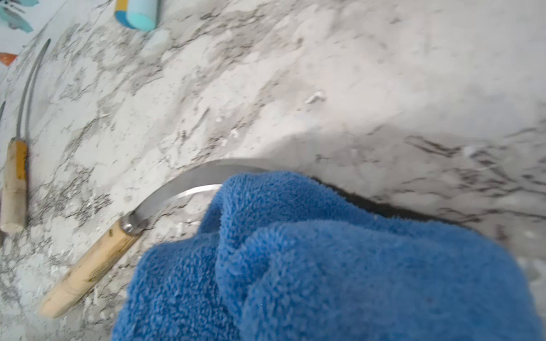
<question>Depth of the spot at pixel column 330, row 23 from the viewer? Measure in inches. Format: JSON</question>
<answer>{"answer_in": 6.7}</answer>
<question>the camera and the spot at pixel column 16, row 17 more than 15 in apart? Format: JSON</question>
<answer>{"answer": true}</answer>
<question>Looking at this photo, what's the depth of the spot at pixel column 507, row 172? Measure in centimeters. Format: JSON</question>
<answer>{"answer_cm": 11.0}</answer>
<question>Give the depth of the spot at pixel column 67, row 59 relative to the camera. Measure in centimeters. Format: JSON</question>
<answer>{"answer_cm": 38.5}</answer>
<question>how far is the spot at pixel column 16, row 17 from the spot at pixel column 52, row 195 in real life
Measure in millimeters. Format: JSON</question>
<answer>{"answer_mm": 383}</answer>
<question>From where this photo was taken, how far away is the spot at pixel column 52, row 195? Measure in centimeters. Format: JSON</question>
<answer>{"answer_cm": 32.7}</answer>
